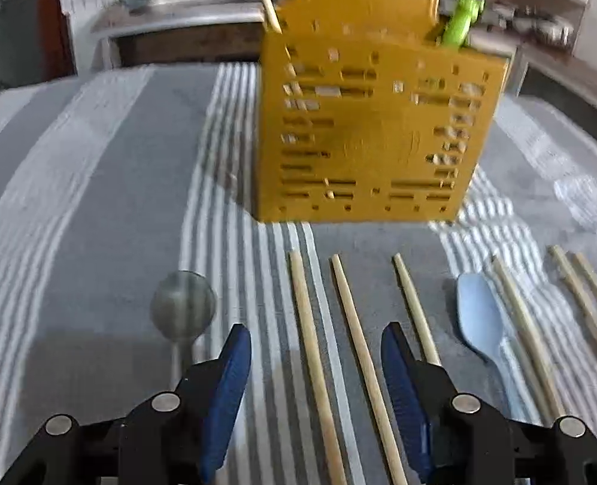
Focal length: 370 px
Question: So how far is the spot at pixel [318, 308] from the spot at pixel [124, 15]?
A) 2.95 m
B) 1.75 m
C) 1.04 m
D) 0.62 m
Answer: C) 1.04 m

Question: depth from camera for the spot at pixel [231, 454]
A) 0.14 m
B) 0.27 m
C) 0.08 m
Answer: A) 0.14 m

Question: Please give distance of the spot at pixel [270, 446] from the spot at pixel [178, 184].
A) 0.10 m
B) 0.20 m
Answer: B) 0.20 m

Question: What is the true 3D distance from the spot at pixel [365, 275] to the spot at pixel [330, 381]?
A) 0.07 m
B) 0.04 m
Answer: A) 0.07 m

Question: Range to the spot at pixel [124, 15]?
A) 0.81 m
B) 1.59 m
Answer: A) 0.81 m

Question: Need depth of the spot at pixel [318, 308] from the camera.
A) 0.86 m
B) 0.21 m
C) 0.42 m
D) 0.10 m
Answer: B) 0.21 m

